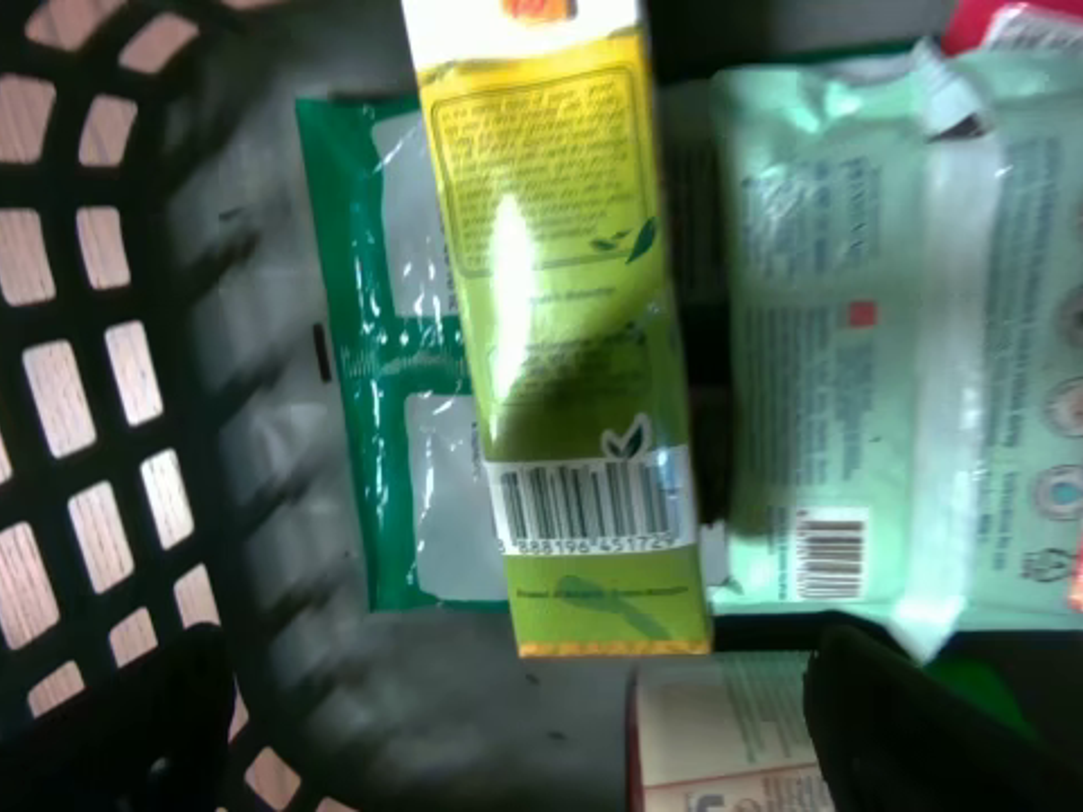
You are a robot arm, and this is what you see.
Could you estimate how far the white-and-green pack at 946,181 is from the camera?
About 13 centimeters from the camera.
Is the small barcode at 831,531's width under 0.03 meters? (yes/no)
yes
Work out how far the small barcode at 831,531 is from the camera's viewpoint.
16 centimeters, roughly.
